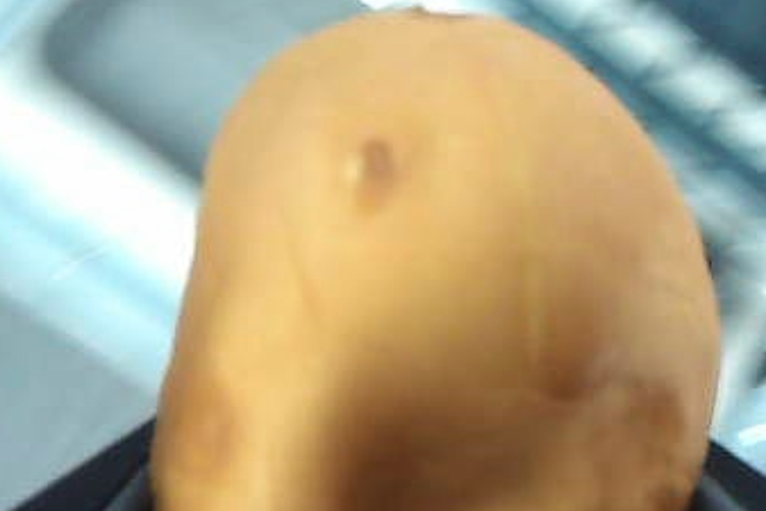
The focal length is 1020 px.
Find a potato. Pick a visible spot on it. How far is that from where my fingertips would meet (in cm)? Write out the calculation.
Where the fingertips would meet: pixel (429, 437), depth ≈ 13.4 cm
Potato: pixel (435, 434), depth ≈ 8.7 cm
Ahead = object depth − fingertip depth = 8.7 − 13.4 = -4.7 cm
Right of the fingertips ≈ 0.1 cm
Down from the fingertips ≈ -0.9 cm
Total distance = √(ahead² + right² + down²) = √((-4.7)² + 0.1² + (-0.9)²) = 4.8 cm
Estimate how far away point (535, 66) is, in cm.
9.7
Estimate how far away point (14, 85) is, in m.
0.29
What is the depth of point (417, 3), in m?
0.34
